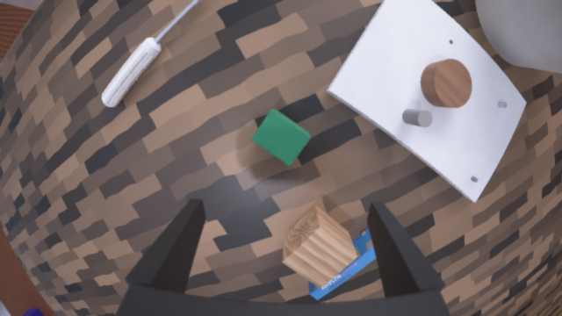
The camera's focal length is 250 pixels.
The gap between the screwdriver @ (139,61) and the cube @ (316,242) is 19.5 cm.
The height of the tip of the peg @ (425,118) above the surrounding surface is 2.8 cm.
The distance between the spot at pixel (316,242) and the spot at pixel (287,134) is 8.4 cm.
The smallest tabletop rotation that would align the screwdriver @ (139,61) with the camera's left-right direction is 41°.
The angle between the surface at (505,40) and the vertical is 9°.
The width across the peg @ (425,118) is 1.2 cm.
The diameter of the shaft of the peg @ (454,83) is 3.8 cm.
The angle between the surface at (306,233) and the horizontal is 89°.
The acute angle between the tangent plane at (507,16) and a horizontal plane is 81°.
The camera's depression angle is 77°.
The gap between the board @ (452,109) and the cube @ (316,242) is 8.7 cm.
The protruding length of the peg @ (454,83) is 2.3 cm.
